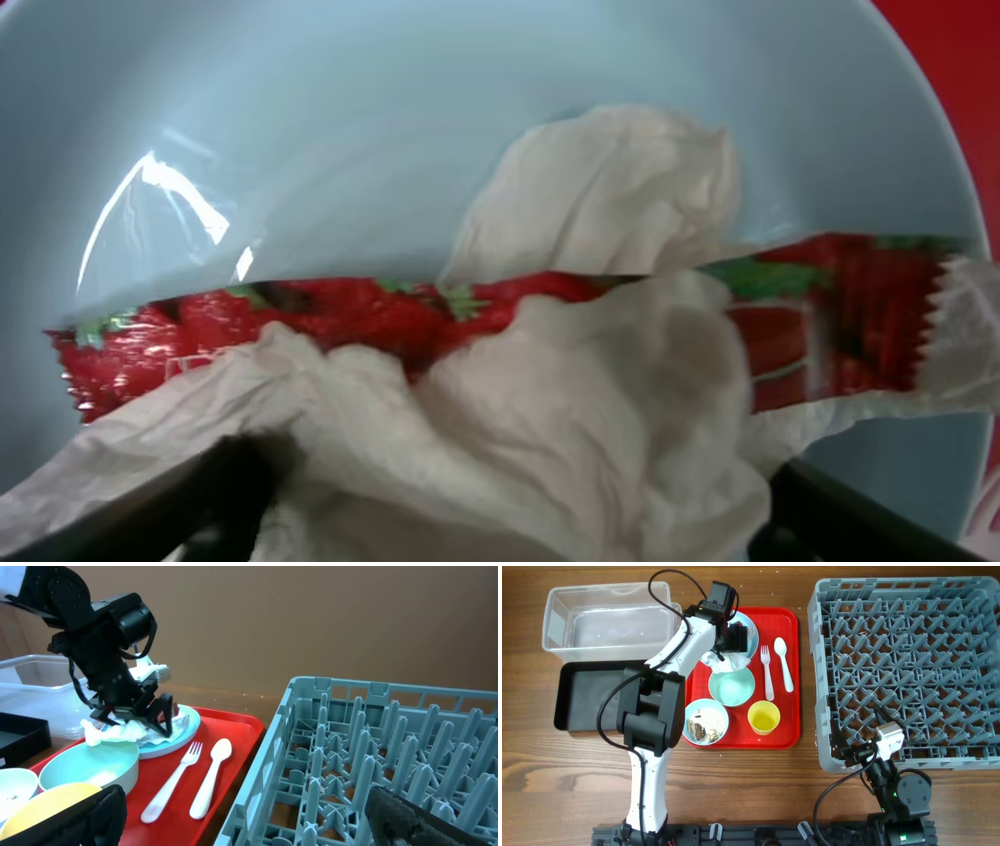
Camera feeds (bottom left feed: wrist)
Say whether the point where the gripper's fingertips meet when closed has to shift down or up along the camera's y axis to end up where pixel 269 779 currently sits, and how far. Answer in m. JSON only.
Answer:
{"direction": "down", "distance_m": 0.049}

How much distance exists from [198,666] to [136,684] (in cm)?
31.4

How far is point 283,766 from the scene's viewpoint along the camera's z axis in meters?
0.370

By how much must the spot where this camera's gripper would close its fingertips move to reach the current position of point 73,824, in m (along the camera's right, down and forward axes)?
(-0.046, -0.003, -0.029)

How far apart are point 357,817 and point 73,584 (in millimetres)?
419

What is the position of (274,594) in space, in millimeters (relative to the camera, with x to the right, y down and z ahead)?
(60, -240, 546)

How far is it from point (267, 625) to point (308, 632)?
0.095 m

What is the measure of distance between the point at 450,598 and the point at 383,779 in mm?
367

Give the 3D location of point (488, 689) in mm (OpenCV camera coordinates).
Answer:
(481, -31, 498)

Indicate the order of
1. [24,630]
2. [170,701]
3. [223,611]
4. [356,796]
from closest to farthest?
1. [356,796]
2. [170,701]
3. [223,611]
4. [24,630]

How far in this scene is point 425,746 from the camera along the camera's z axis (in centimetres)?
40.3

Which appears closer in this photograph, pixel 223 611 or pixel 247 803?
pixel 247 803

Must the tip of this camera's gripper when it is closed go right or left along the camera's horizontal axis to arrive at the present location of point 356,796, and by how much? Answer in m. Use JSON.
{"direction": "right", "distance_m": 0.132}

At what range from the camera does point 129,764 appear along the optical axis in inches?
15.02

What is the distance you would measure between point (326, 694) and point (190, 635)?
0.382m

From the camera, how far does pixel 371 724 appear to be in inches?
18.04

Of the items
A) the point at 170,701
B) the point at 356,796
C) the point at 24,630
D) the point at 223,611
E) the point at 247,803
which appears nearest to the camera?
the point at 247,803

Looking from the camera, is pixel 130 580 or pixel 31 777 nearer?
pixel 31 777

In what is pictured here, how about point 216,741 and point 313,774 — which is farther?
point 216,741

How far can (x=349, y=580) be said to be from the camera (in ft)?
1.614

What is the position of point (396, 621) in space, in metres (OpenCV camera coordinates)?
(0.297, -0.166, 0.496)

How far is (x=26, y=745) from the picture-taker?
416mm

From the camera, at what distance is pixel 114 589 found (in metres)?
0.659

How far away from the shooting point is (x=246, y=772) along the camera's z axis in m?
0.376

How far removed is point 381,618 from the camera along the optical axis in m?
0.503

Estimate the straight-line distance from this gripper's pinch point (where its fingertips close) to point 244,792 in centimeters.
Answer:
12.5

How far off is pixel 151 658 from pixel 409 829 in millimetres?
731
